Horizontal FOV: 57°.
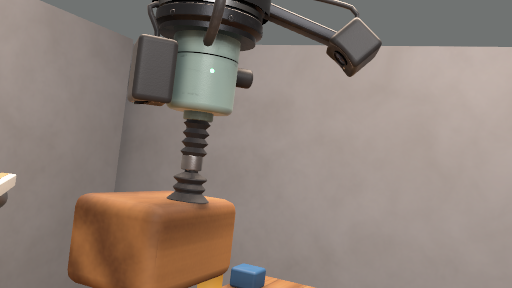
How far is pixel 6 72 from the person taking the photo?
85.87 inches

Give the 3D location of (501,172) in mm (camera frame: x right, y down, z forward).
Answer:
(1104, 128, 2127)

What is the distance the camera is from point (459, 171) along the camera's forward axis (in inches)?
86.61

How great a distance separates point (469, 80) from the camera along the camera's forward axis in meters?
2.21

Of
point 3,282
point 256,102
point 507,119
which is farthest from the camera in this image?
point 256,102

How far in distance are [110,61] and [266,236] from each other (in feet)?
4.46

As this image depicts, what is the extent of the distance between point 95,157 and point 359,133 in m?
1.50

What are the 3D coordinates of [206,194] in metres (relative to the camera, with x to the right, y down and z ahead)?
(-0.288, 0.294, 2.754)

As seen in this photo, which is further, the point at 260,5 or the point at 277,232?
the point at 277,232

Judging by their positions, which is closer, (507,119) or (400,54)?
(507,119)

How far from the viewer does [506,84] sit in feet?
7.04

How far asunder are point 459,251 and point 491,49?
94.2 cm

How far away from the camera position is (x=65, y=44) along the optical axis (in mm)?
2470

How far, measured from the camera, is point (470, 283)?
2146 millimetres

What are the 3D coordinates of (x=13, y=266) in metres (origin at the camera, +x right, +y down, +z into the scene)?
(-1.186, 0.599, 2.315)

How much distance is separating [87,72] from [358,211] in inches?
64.76

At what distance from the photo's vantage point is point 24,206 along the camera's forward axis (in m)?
2.34

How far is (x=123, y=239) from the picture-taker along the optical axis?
0.24m

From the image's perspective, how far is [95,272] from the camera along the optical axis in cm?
24.7

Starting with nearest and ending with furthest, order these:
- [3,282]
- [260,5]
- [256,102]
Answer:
[260,5], [3,282], [256,102]

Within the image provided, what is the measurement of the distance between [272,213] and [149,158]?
886 millimetres

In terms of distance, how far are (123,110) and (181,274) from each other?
2.79 m
